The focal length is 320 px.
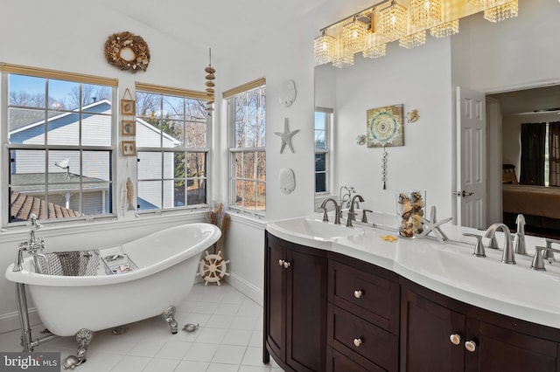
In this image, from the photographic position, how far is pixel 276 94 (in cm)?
301

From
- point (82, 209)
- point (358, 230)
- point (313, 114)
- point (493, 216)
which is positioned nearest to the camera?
point (493, 216)

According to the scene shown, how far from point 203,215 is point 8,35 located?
7.69 ft

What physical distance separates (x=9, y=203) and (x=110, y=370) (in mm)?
1719

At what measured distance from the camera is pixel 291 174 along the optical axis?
284 cm

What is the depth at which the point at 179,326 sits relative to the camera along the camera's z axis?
274 cm

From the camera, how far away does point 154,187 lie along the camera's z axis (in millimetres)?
3527

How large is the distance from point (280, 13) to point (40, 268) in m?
2.81

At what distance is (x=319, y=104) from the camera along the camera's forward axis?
99.3 inches

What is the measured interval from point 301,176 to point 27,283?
6.76 feet

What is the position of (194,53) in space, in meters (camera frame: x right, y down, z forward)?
(-0.96, -1.50, 3.65)

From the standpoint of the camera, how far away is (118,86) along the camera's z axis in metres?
3.20

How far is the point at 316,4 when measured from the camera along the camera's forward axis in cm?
255

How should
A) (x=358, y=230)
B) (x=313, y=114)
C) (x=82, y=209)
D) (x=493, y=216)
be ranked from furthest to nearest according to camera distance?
(x=82, y=209) → (x=313, y=114) → (x=358, y=230) → (x=493, y=216)

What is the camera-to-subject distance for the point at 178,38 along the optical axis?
348 centimetres

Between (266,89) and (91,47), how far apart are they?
168cm

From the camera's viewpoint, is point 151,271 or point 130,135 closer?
point 151,271

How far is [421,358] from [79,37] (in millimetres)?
3577

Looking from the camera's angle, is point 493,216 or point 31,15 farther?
point 31,15

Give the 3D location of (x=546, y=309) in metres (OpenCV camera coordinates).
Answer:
(0.76, 0.35, 0.92)

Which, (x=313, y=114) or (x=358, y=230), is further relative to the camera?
(x=313, y=114)

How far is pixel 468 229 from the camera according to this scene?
1697mm

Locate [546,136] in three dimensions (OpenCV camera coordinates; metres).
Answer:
(1.16, -0.21, 1.40)
